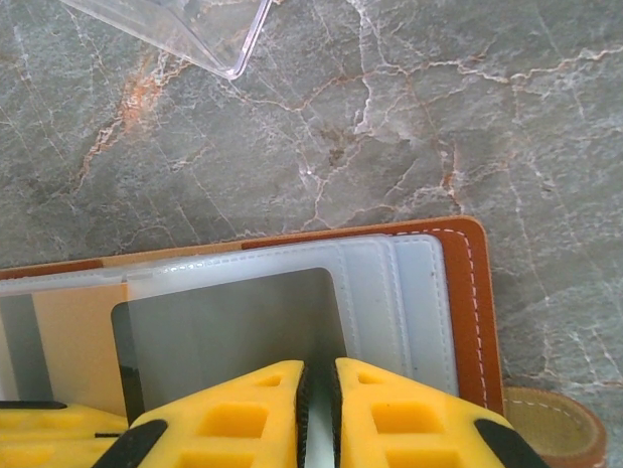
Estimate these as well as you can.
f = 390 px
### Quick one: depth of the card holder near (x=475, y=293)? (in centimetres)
8.4

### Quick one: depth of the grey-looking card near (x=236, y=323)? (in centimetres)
9.5

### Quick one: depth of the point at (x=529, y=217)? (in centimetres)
8.5

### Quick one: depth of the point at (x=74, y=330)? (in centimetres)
10.8

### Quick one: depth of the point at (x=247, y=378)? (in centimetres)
7.9

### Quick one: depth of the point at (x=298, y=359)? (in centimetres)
9.4

